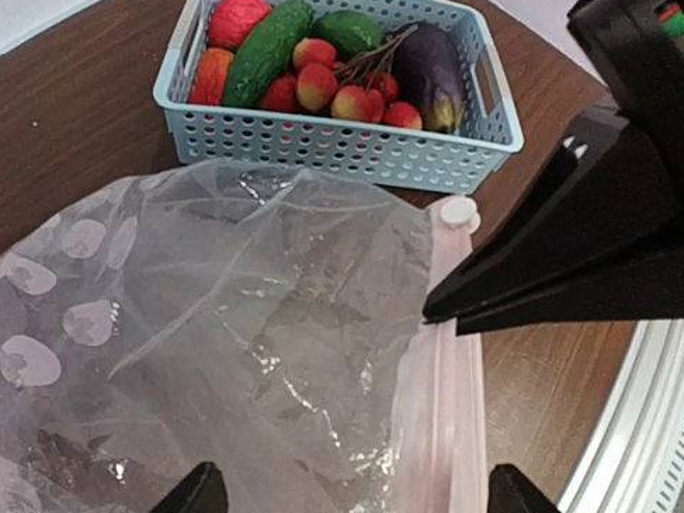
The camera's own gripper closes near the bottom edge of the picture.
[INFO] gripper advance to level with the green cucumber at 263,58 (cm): 33.1
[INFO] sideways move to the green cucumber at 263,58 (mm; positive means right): -78
